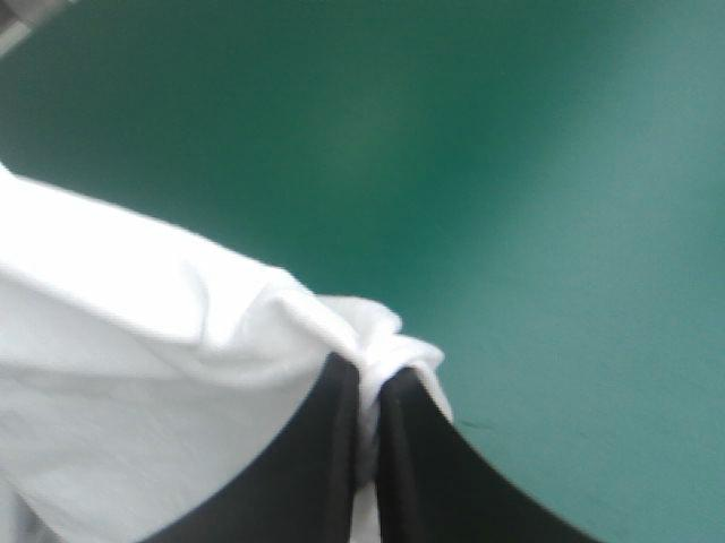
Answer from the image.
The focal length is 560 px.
Q: Looking at this photo, what's the depth of the spot at x=20, y=86?
[A] 0.686 m [B] 0.329 m
A: [A] 0.686 m
Q: 0.2 m — is the spot at x=559, y=380 closer than that to the camera?
[A] Yes [B] No
A: [B] No
Q: distance from camera to the spot at x=506, y=484?
[A] 0.073 m [B] 0.193 m [C] 0.119 m
A: [A] 0.073 m
Q: If I'm looking through this camera, how far away is the spot at x=508, y=27?
[A] 1.000 m [B] 2.618 m [C] 0.618 m [D] 1.618 m
A: [C] 0.618 m
Q: Distance from camera to the spot at x=392, y=506: does it exceed 0.05 m?
[A] No [B] Yes
A: [B] Yes
Q: Camera-to-spot at x=478, y=327 range?
[A] 1.000 m [B] 4.722 m [C] 0.460 m [D] 2.172 m
A: [C] 0.460 m
Q: Estimate the distance between the camera and the spot at x=501, y=36.
[A] 0.347 m [B] 0.612 m
A: [B] 0.612 m
